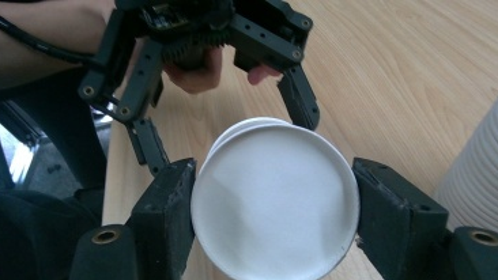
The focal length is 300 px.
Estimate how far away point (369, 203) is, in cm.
8.5
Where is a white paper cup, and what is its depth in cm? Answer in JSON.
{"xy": [276, 200], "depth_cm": 8.7}
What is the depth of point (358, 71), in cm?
33.2
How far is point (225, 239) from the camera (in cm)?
8.7
